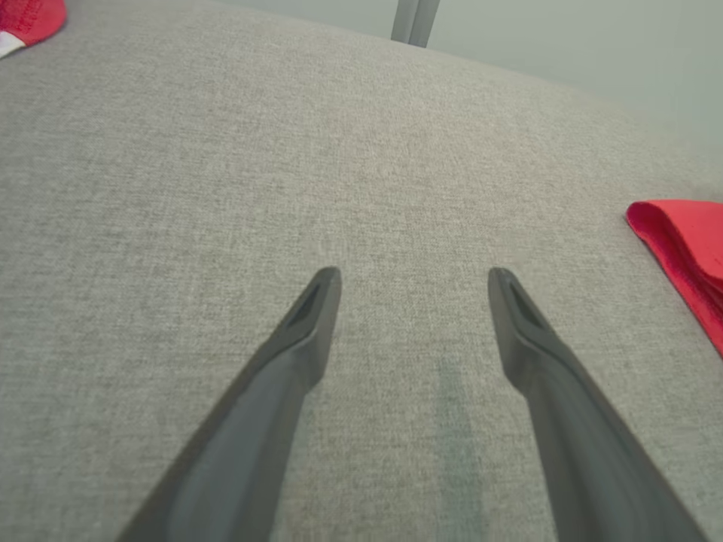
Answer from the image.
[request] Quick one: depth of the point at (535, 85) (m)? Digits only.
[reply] 0.332
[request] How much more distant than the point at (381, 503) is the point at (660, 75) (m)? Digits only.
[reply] 0.577
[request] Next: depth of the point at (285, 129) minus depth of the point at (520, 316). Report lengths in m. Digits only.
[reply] 0.105
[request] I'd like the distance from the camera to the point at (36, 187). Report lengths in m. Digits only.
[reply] 0.141
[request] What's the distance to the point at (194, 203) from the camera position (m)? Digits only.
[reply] 0.149
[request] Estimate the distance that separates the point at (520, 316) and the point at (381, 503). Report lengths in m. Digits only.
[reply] 0.066
